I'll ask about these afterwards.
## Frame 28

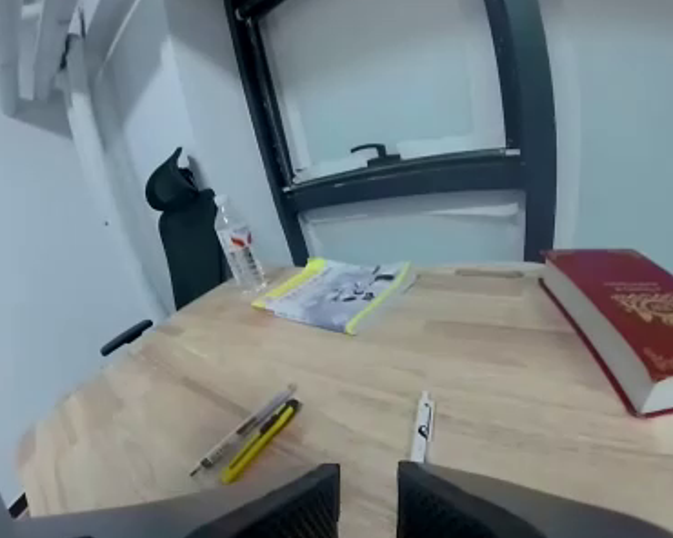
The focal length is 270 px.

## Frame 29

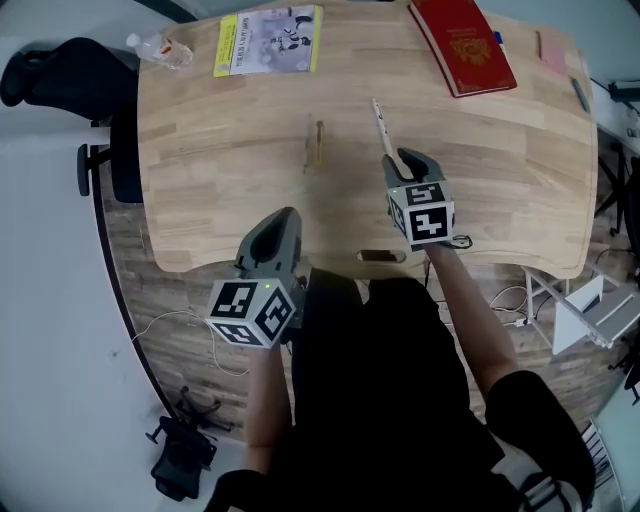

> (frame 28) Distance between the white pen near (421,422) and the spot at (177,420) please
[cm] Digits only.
28.9
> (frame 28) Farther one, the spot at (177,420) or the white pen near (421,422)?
spot at (177,420)
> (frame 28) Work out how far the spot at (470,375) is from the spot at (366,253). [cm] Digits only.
88.3
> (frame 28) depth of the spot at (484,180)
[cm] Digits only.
70.1
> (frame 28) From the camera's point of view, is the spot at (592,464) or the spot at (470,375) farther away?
spot at (470,375)
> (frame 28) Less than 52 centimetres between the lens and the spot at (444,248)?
no
